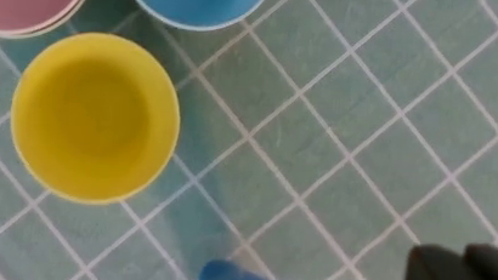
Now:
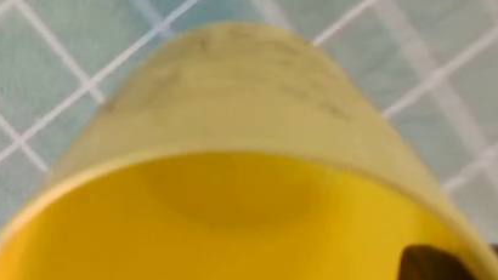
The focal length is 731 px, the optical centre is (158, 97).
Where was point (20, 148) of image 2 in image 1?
[32, 211]
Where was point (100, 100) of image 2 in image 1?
hidden
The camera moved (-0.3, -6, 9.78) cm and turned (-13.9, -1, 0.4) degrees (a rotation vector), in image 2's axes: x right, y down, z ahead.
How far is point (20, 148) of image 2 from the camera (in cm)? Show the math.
Same point in image 1: (32, 211)
Lens distortion: small
Without the rotation = (32, 211) rotated by (13.9, 1, -0.4) degrees = (46, 33)
Shift in y = 33 − 148 = -115 px
Pixels from centre = 33 − 97 = -64 px
Depth = (focal length × move down − pixels from centre × move ahead) / shift = (731 × (-6) − (-64) × 9.78) / (-115) = (-4386 − (-625.92)) / (-115) = -3760.08 / (-115) = 32.7 cm
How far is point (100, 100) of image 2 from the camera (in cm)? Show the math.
Same point in image 1: hidden, so can't triangulate
Estimated depth ≈ 32.4 cm
